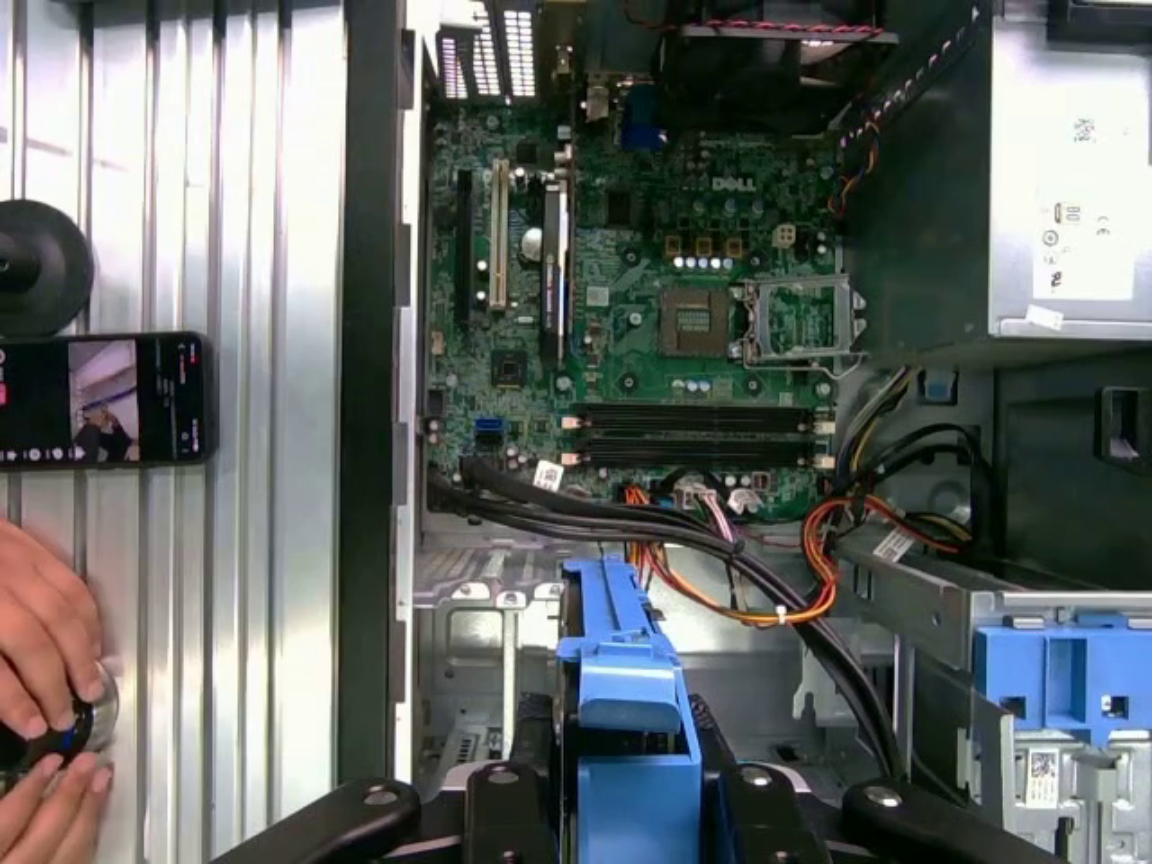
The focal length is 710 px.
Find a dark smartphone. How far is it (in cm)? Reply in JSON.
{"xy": [99, 402], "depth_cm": 42.1}
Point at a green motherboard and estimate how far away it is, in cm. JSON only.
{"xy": [666, 324], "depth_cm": 42.5}
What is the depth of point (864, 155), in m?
0.408
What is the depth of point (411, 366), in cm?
27.3
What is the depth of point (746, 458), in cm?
42.4
